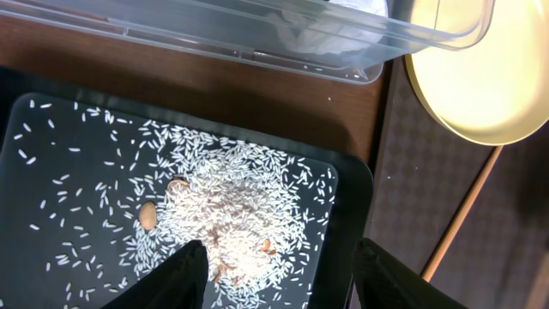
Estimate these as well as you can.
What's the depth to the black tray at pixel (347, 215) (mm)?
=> 235 millimeters
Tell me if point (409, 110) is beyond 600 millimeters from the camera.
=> no
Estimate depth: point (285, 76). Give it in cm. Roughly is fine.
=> 23 centimeters
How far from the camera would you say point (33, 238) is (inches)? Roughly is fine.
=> 8 inches
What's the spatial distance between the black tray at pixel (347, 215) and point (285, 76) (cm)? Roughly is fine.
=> 13 centimeters
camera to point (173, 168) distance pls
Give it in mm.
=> 211 millimeters
